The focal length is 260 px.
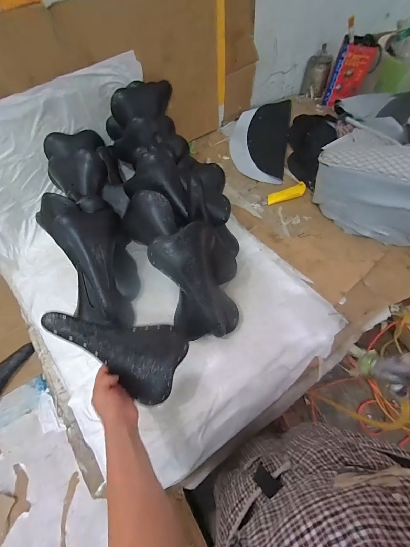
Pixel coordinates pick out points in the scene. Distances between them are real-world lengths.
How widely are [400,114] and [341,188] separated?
1.277 ft

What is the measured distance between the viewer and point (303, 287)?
0.673 m

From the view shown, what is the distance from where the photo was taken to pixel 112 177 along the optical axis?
70.6cm

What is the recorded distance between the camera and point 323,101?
1056mm

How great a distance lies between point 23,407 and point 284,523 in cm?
66.6

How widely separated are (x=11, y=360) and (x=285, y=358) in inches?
27.29

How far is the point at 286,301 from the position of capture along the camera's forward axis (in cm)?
65.8

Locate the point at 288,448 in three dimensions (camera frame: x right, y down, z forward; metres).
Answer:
(0.147, 0.306, 0.464)

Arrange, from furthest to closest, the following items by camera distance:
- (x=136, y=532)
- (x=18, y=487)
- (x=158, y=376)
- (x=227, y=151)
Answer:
(x=227, y=151) → (x=18, y=487) → (x=158, y=376) → (x=136, y=532)

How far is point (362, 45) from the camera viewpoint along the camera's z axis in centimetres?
89.7

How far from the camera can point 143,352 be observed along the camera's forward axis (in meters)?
0.500

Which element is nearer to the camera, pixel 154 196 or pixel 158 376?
pixel 158 376

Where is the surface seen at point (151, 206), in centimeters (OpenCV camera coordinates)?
(-11.9, -14.9, 59.2)

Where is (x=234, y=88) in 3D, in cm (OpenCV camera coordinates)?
(9.9, -62.7, 89.9)

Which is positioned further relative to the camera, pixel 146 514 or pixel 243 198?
pixel 243 198

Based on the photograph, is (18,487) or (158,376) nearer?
(158,376)

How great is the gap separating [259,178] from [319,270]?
1.164 ft

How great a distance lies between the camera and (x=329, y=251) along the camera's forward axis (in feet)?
2.298

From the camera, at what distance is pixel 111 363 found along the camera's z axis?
47.2 cm

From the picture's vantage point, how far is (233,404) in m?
0.574

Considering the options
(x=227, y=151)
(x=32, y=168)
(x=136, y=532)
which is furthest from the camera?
(x=227, y=151)

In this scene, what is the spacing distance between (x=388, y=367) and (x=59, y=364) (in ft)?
2.139

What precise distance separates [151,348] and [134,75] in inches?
27.22
